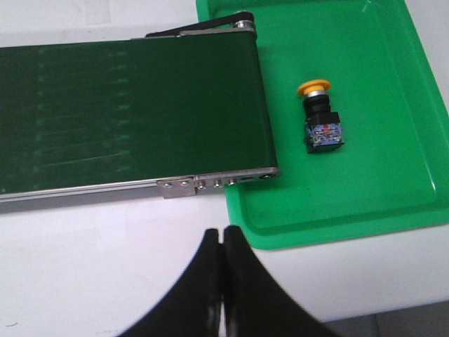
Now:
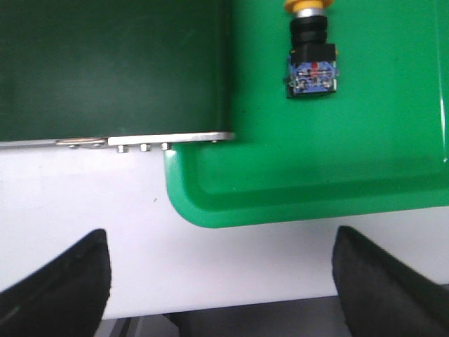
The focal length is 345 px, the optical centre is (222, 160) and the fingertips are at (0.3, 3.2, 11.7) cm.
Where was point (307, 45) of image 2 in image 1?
[318, 114]
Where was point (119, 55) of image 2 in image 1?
[196, 119]
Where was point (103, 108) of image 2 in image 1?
[190, 155]
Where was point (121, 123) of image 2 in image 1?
[203, 165]
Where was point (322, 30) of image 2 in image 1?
[327, 103]
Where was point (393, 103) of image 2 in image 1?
[387, 153]
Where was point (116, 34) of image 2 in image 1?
[195, 107]
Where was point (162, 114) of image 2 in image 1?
[231, 157]
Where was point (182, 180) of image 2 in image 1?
[240, 215]
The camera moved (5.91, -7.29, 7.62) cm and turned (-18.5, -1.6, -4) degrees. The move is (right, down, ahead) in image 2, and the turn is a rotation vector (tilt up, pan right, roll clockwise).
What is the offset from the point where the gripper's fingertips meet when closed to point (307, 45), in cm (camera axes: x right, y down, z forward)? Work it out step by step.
Same point in image 1: (318, 114)
Lens distortion: small
With the camera's turn undone = (318, 114) rotated by (18.5, 1.6, 4) degrees = (346, -2)
Shift in y = -2 - 45 = -47 px
Pixels from centre = -2 - 160 = -162 px
Depth = (focal length * move down - pixels from centre * move ahead) / shift = (345 * (-7.29) - (-162) * 7.62) / (-47) = (-2515.05 - (-1234.44)) / (-47) = -1280.61 / (-47) = 27.2 cm
Right of the camera = (x - centre x) * depth / focal length = (307 - 222) * 27.2 / 345 = 6.7 cm
Down from the camera = (y - centre y) * depth / focal length = (45 - 160) * 27.2 / 345 = -9.1 cm
Offset = (right, down, depth) - fingertips = (6.7, -9.1, 27.2) - (0.3, 3.2, 11.7) = (6.4, -12.3, 15.5) cm
Would the fingertips close on that exact spot? no
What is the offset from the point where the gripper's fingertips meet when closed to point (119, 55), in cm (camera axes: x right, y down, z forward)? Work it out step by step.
Same point in image 1: (196, 119)
Lens distortion: small
With the camera's turn undone = (196, 119) rotated by (18.5, 1.6, 4) degrees = (211, -4)
Shift in x = 211 - 119 = 92 px
Pixels from centre = 211 - 222 = -11 px
Depth = (focal length * move right - pixels from centre * move ahead) / shift = (345 * 5.91 - (-11) * 7.62) / 92 = (2038.95 - (-83.82)) / 92 = 2122.77 / 92 = 23.1 cm
Right of the camera = (x - centre x) * depth / focal length = (119 - 222) * 23.1 / 345 = -6.9 cm
Down from the camera = (y - centre y) * depth / focal length = (55 - 160) * 23.1 / 345 = -7.0 cm
Offset = (right, down, depth) - fingertips = (-6.9, -7.0, 23.1) - (0.3, 3.2, 11.7) = (-7.2, -10.2, 11.4) cm
Would the fingertips close on that exact spot? no
